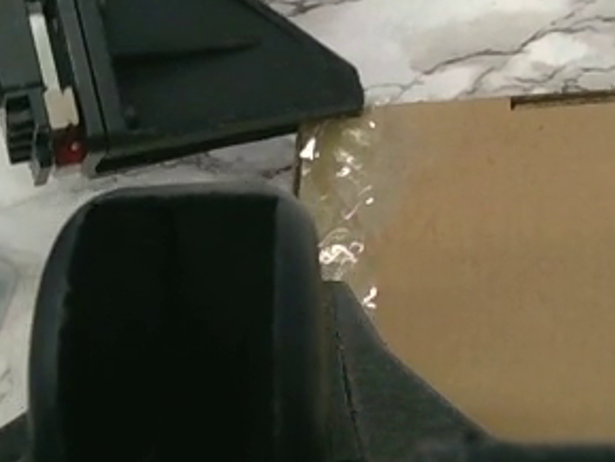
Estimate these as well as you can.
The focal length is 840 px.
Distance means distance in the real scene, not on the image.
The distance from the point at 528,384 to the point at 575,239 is 4cm.
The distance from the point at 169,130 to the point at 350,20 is 14cm.
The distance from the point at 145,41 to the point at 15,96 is 4cm.
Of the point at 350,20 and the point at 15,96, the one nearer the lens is the point at 15,96.
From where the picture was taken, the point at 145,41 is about 22cm away.
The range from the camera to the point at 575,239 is 22cm.
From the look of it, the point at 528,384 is 21cm from the camera.
